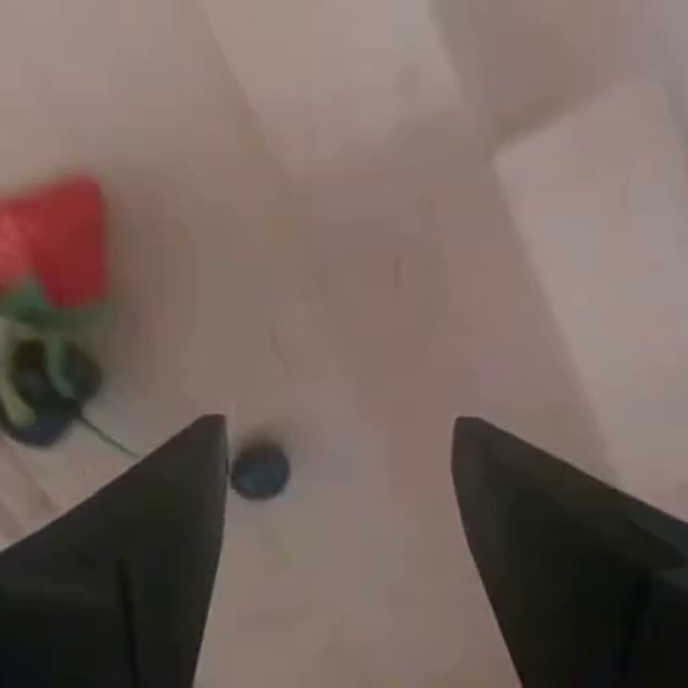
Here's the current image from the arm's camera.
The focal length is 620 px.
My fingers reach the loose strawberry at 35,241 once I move 62 millimeters left, 31 millimeters up and 25 millimeters forward.
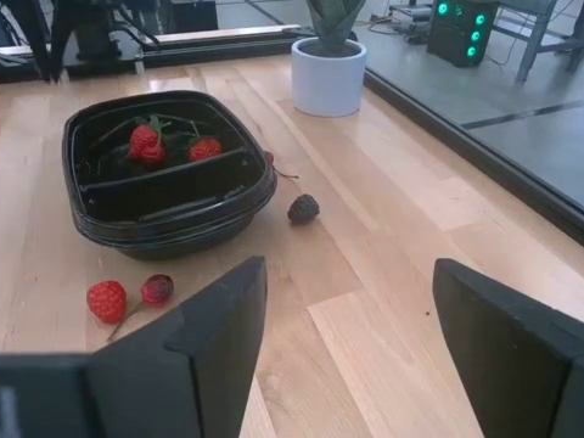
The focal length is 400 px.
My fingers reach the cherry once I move 115 millimeters left, 84 millimeters down and 136 millimeters forward.
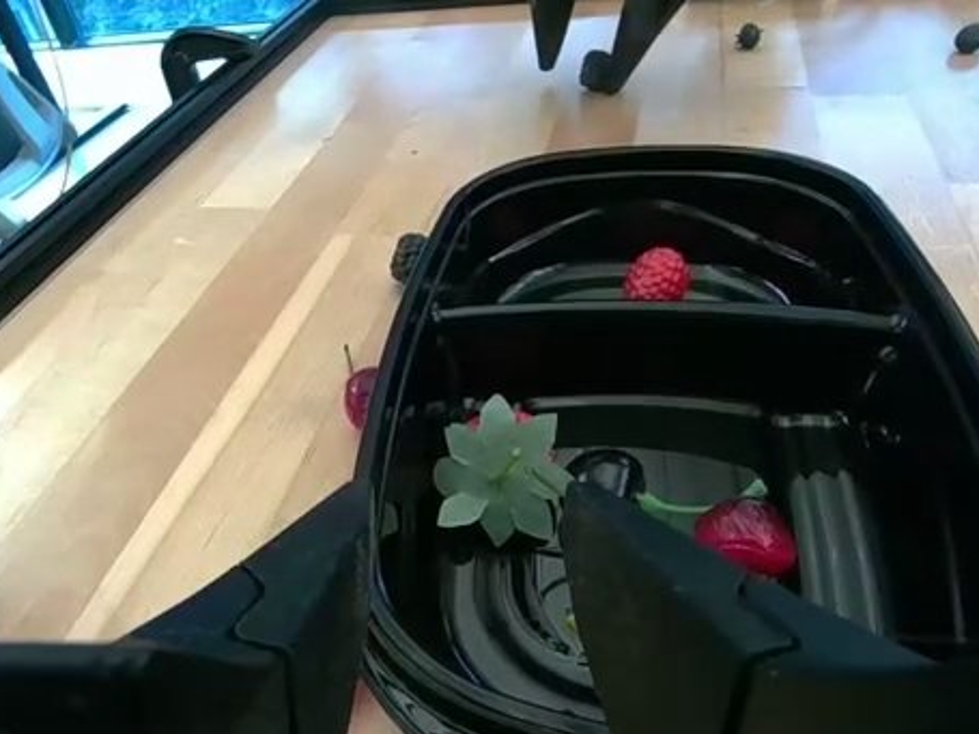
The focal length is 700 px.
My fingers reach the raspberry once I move 85 millimeters right, 7 millimeters up and 173 millimeters forward.
